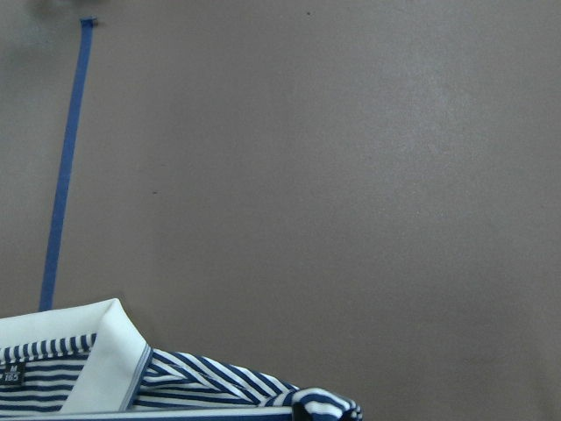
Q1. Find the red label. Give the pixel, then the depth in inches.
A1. I can't spot any red label.

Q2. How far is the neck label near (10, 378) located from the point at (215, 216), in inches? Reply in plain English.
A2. Estimated: 6.5 in.

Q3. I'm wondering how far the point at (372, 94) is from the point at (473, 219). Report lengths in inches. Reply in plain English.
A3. roughly 4.3 in

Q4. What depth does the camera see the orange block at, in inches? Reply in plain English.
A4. I can't find the orange block in this picture.

